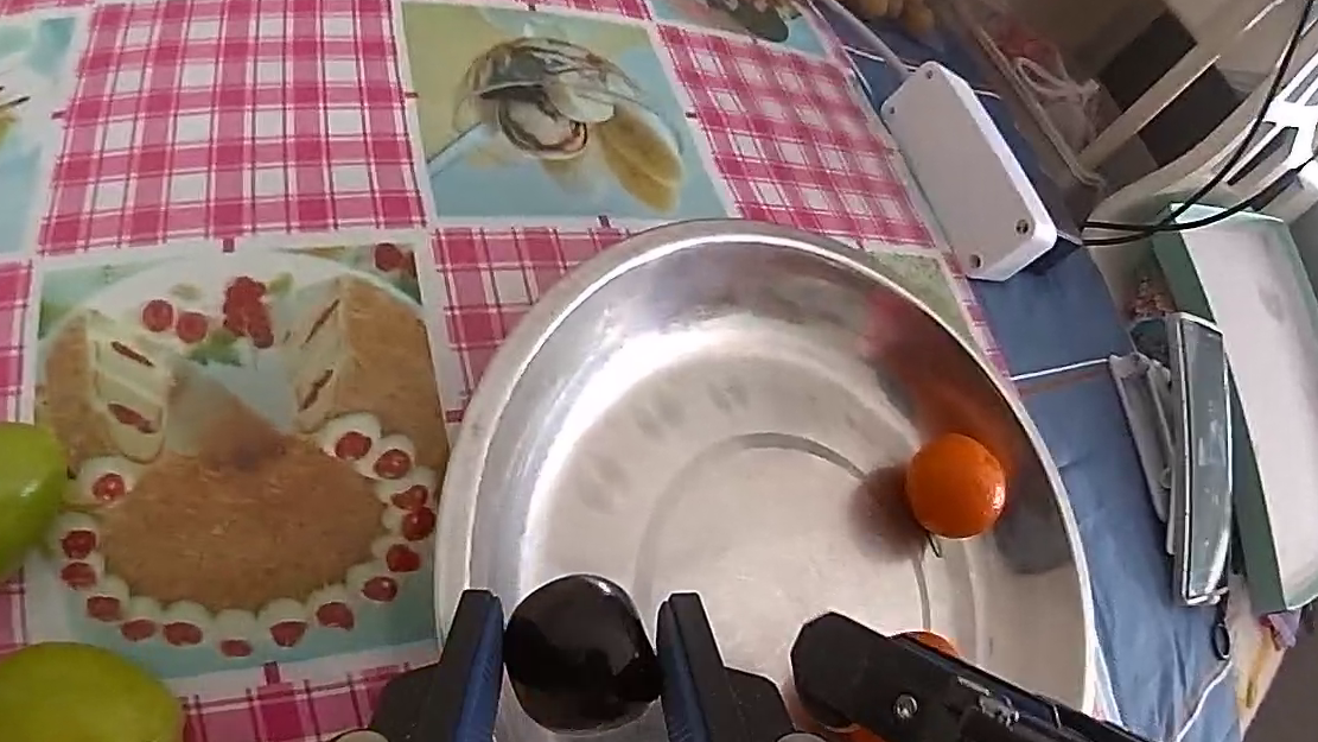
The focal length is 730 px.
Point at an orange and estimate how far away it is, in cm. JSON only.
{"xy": [957, 481], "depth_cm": 22.0}
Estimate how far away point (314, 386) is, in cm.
18.6
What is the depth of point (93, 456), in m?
0.157
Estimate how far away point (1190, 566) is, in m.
0.292
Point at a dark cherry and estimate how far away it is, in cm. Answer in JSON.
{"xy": [581, 663], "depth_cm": 11.4}
